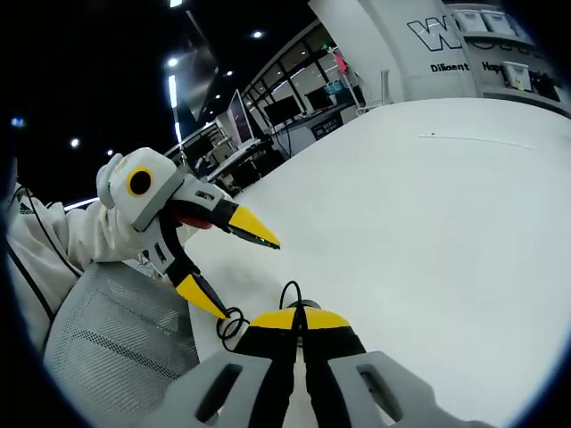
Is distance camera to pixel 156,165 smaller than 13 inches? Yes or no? yes
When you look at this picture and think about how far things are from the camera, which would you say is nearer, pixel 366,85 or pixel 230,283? pixel 230,283
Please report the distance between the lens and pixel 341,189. 12.6 inches
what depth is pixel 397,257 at 6.4 inches
